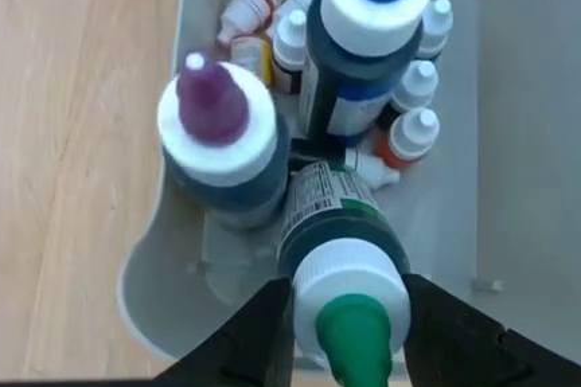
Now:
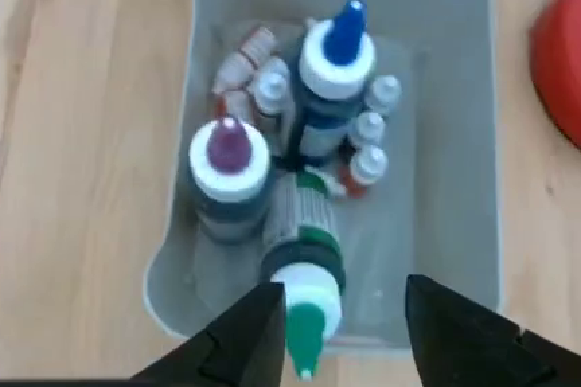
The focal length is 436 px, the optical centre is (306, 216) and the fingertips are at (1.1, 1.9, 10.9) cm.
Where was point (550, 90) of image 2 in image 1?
out of view
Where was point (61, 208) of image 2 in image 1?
[27, 164]
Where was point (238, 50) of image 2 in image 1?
out of view
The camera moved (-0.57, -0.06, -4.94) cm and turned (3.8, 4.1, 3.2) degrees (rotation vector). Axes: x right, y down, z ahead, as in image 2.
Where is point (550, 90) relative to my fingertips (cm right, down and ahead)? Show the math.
Match in image 1: out of view, so can't triangulate
Depth by eye ~ 27.1 cm
Right of the camera ~ 15.4 cm
Down from the camera ~ -7.9 cm
Offset = (right, down, depth) - fingertips = (15.4, -7.9, 27.1) - (1.1, 1.9, 10.9) = (14.3, -9.8, 16.2) cm
Would closing now pinch that exact spot? no
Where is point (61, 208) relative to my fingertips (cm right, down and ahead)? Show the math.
Match in image 1: (27, 164)
Lens distortion: small
Without the rotation = (27, 164) rotated by (-3.8, -4.1, -3.2) degrees = (-20, 208)
Disparity in x = -20 - 61 = -81 px
Pixels from centre = -20 - 306 = -326 px
Depth = (focal length * move right - pixels from centre * move ahead) / disparity = (436 * (-0.57) - (-326) * (-4.94)) / (-81) = (-248.52 - 1610.44) / (-81) = -1858.96 / (-81) = 23.0 cm
Right of the camera = (x - centre x) * depth / focal length = (61 - 306) * 23.0 / 436 = -12.9 cm
Down from the camera = (y - centre y) * depth / focal length = (208 - 216) * 23.0 / 436 = -0.4 cm
Offset = (right, down, depth) - fingertips = (-12.9, -0.4, 23.0) - (1.1, 1.9, 10.9) = (-14.0, -2.3, 12.1) cm
Would closing now pinch that exact spot? no
